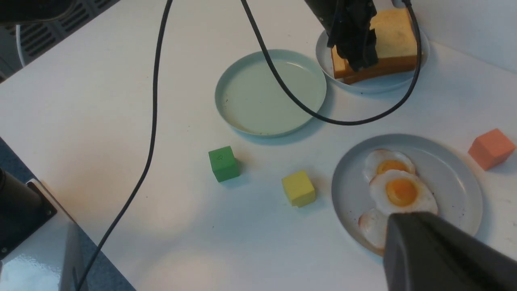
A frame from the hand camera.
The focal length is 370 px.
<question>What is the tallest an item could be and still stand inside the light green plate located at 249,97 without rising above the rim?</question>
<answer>Around 13 mm.</answer>
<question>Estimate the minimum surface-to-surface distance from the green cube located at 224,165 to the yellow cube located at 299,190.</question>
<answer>Around 72 mm.</answer>
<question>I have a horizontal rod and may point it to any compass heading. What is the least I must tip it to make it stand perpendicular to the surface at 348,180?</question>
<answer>Around 87 deg.</answer>
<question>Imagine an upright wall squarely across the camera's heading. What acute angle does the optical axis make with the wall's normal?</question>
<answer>Around 56 deg.</answer>
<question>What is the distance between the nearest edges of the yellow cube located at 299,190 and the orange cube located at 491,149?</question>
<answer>Around 219 mm.</answer>
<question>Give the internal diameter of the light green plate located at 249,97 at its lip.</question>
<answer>Around 169 mm.</answer>
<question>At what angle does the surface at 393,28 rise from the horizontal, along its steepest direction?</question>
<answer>Around 5 deg.</answer>
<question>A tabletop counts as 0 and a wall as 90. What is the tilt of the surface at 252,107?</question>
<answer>Around 1 deg.</answer>
